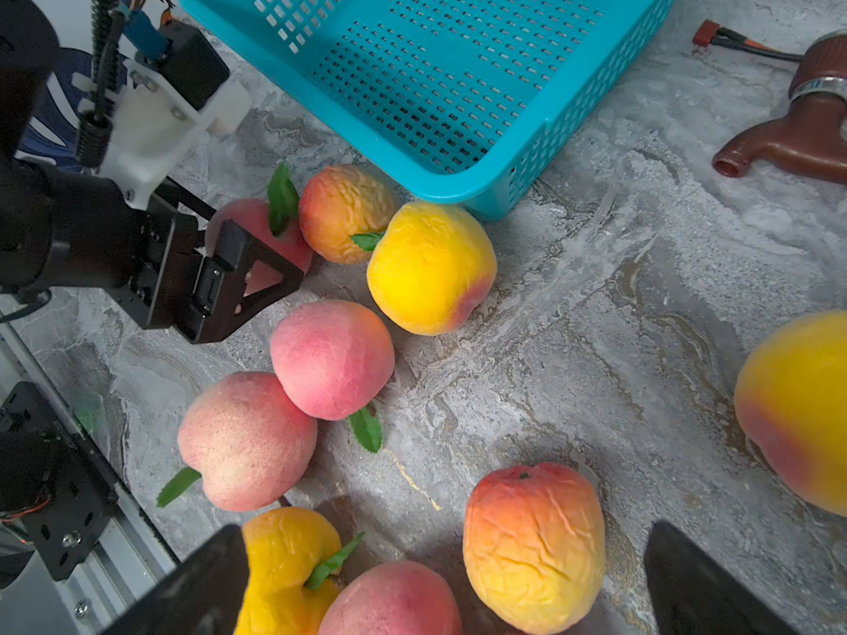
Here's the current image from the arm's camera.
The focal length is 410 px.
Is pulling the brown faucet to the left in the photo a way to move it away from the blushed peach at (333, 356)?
no
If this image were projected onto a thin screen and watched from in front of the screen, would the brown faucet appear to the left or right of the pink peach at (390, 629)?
right
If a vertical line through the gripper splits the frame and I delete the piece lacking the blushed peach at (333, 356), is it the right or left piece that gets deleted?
right
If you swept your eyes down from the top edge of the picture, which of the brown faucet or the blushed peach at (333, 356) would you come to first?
the brown faucet
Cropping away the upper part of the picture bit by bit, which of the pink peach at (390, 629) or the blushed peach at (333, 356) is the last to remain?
the pink peach
